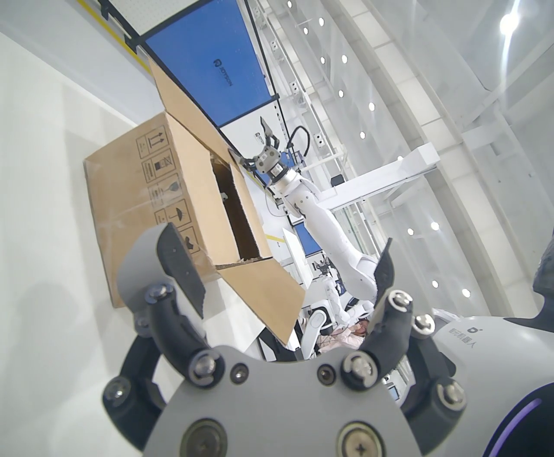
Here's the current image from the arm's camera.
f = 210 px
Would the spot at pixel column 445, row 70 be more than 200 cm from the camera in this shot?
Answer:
yes
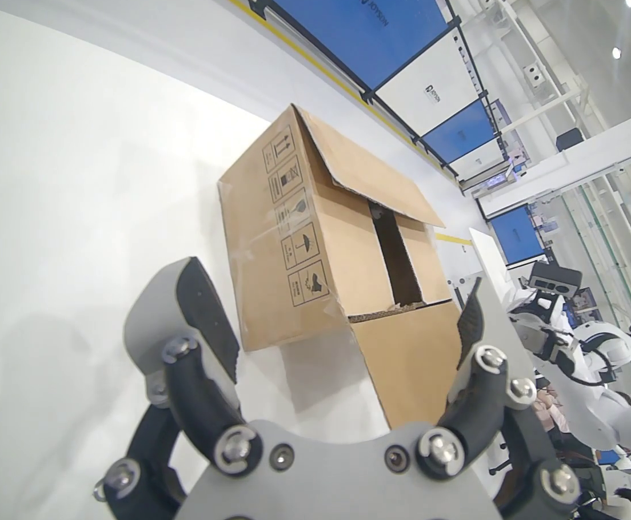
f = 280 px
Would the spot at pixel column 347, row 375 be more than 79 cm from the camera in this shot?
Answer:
no
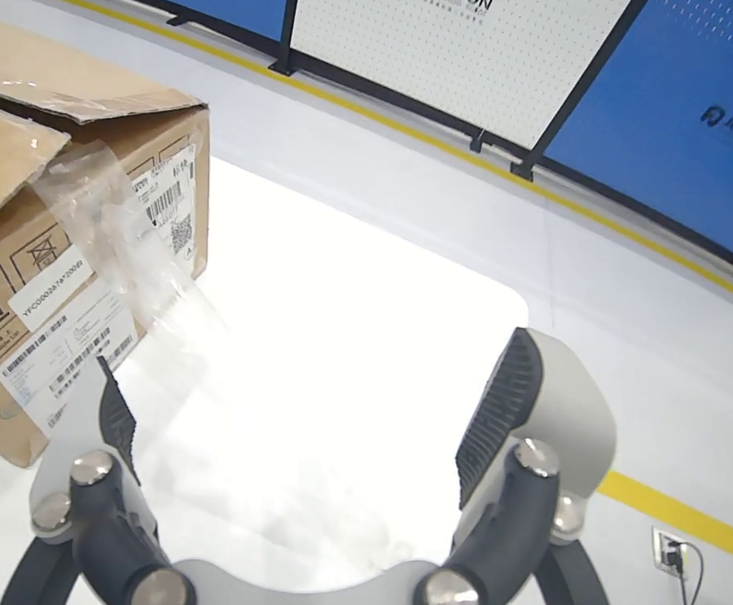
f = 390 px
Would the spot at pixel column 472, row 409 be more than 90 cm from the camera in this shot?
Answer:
no
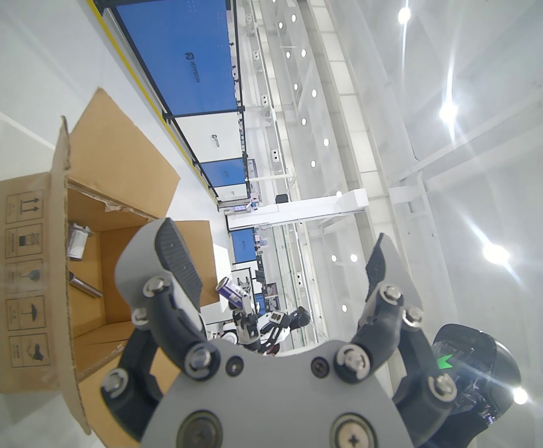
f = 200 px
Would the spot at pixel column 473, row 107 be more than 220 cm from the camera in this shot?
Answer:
yes
